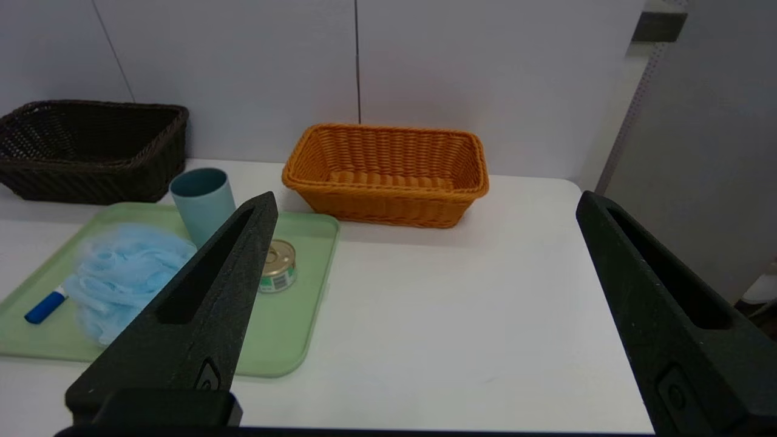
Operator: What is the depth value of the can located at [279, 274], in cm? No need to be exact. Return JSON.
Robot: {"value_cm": 48}
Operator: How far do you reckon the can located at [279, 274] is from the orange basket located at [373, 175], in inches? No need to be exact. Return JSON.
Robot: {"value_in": 11}
